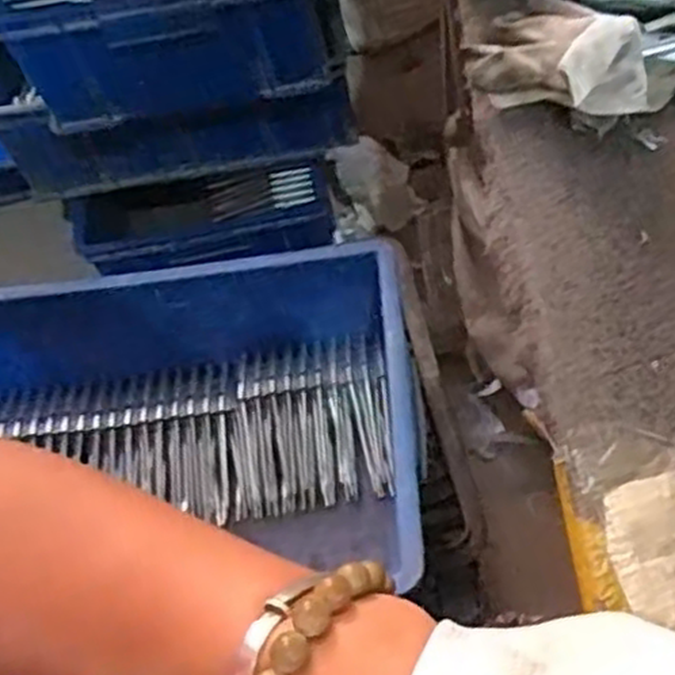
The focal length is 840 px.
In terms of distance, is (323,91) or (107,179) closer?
(323,91)

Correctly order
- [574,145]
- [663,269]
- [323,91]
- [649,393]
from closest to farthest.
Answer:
[649,393], [663,269], [574,145], [323,91]

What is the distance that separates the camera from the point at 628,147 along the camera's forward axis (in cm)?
42.9

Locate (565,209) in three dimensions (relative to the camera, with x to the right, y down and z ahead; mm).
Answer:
(116, -65, 411)

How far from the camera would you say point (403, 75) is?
1.428m

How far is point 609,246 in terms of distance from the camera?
39.7 cm

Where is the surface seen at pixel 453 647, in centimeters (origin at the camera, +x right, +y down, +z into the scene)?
(3.8, 10.0, 26.9)

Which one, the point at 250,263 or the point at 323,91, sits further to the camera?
the point at 323,91

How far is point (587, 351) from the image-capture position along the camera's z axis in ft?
1.205

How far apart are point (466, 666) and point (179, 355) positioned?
50.7 cm

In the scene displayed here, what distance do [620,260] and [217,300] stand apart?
378 millimetres

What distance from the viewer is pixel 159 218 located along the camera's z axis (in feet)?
4.042

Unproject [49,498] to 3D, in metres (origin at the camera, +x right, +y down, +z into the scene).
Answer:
(-0.108, 0.062, 0.349)

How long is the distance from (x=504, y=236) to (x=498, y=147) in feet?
0.198

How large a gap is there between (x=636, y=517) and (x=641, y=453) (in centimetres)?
2.9

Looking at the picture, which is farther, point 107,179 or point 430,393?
point 107,179

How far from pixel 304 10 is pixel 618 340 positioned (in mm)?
606

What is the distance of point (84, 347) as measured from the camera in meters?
0.719

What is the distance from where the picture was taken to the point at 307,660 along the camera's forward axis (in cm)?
27.1

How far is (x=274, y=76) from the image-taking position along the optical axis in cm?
90.6

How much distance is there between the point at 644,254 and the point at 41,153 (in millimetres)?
778

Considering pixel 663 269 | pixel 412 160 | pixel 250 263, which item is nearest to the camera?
pixel 663 269

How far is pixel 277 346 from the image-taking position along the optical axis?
0.728 m
